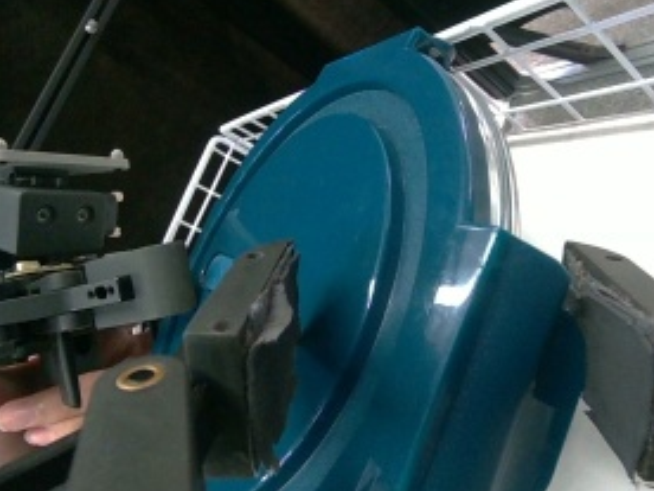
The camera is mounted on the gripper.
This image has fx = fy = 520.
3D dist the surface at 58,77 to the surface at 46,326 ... 95 cm
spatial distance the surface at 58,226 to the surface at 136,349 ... 7 cm
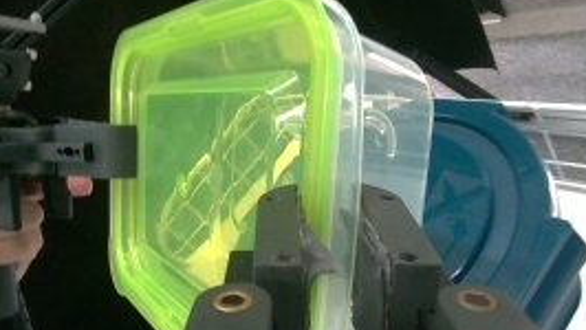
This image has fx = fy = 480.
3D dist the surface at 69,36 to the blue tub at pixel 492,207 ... 111 cm
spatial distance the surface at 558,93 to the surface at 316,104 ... 153 cm
